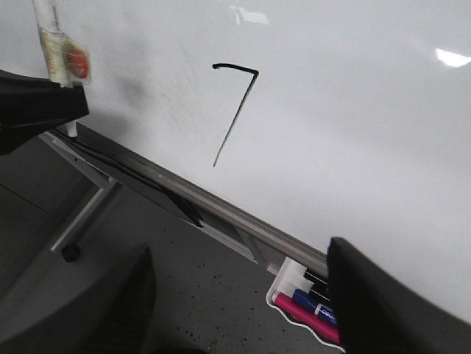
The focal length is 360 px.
What's the end-effector-frame vertical offset between the gripper's line and the marker near (302, 298)?
Should be 0.228 m down.

Test item: indicate whether the whiteboard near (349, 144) is located left or right of the gripper.
For the whiteboard, it's right.

If you want to line up with the marker near (302, 298), is it a left or a right move?
From what I can see, right.

I'd like the distance from the camera to the whiteboard.
Looks like 0.259 m.

